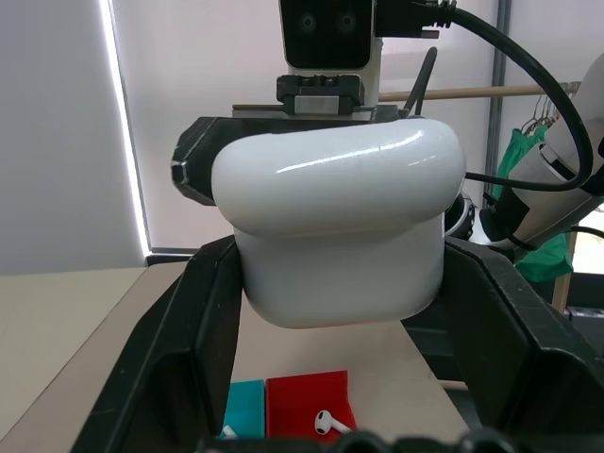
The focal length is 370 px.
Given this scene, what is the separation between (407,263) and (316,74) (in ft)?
0.36

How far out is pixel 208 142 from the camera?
0.10 metres

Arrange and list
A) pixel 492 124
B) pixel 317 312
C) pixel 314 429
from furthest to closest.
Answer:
pixel 492 124 > pixel 314 429 > pixel 317 312

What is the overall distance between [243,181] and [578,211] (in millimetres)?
306

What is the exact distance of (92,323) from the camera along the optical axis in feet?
1.69

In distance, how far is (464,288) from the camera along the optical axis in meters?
0.08

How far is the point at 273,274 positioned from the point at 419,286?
0.115 feet

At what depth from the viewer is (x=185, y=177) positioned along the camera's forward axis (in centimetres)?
9.4

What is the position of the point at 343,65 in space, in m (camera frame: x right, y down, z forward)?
(0.017, -0.070, 0.160)

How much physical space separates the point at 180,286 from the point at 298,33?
0.12 m

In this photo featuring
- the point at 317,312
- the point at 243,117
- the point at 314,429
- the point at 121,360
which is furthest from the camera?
the point at 314,429

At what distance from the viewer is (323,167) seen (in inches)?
2.83

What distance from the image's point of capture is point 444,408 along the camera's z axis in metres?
0.32

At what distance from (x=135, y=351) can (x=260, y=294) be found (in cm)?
3.4

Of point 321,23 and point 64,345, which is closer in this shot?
point 321,23

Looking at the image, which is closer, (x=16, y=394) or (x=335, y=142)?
(x=335, y=142)

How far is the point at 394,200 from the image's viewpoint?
0.07 meters

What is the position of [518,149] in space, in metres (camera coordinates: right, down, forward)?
(0.529, -0.192, 0.908)

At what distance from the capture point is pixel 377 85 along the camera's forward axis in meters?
0.17

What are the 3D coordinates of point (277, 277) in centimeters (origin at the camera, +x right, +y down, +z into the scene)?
(-0.6, 1.2, 8.8)

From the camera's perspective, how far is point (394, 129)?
7.5 centimetres

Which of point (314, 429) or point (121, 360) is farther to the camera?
point (314, 429)

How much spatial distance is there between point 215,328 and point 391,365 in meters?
0.35
